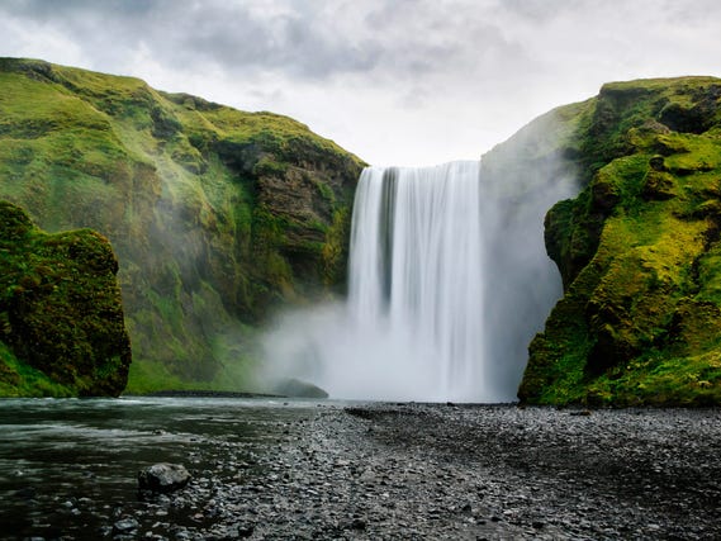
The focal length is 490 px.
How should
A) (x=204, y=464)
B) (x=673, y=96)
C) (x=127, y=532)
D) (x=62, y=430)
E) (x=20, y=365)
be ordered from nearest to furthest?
(x=127, y=532) → (x=204, y=464) → (x=62, y=430) → (x=20, y=365) → (x=673, y=96)

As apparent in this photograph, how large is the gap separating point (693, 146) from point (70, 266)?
59.2m

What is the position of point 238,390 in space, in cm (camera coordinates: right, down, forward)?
(-1816, 1797, 7323)

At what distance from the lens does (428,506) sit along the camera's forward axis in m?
8.13

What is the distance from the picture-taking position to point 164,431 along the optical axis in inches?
686

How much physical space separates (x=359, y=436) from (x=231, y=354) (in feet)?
212

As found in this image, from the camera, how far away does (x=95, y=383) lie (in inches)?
1556

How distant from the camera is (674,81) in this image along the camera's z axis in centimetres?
6902

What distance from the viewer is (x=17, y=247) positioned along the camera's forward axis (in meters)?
40.8

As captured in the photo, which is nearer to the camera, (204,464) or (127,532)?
(127,532)

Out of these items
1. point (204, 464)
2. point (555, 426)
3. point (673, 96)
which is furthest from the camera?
point (673, 96)

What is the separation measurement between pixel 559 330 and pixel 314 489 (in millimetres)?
38717

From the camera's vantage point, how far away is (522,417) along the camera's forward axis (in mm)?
24658

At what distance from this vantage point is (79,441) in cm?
1385

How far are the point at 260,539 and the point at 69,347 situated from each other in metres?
38.9

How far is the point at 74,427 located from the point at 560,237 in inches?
2061

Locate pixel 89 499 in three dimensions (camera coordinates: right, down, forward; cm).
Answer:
(-414, 350, 746)

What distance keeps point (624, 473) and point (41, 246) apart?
45.9 m

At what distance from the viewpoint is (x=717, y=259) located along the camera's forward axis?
37.2m

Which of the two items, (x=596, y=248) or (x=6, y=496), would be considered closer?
(x=6, y=496)

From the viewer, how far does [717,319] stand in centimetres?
3142

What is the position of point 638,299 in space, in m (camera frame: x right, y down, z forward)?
(20.36, 2.14, 36.37)

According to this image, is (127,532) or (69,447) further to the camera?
(69,447)
